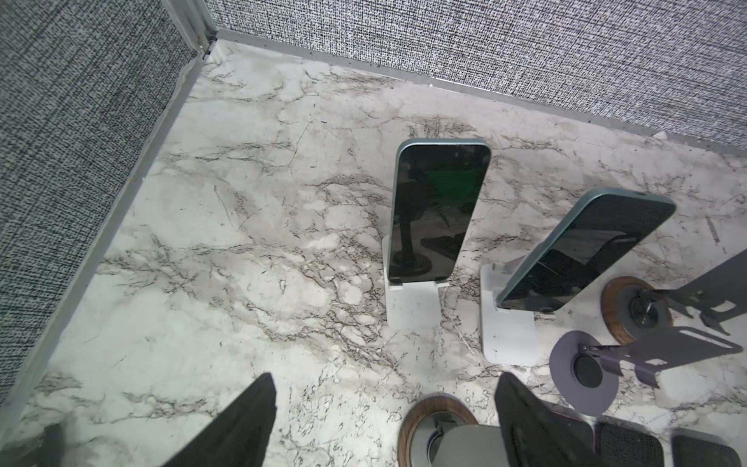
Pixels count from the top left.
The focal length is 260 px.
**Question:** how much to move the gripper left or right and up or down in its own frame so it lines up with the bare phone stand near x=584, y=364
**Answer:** right 0.240 m / down 0.176 m

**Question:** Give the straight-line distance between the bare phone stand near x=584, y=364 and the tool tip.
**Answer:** 0.333 m

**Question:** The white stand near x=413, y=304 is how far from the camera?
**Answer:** 0.311 m

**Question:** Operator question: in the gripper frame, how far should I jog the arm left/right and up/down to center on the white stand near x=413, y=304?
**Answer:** right 0.038 m / down 0.118 m

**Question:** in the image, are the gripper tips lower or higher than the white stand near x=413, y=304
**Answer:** lower

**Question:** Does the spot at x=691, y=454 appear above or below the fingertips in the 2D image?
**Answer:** below

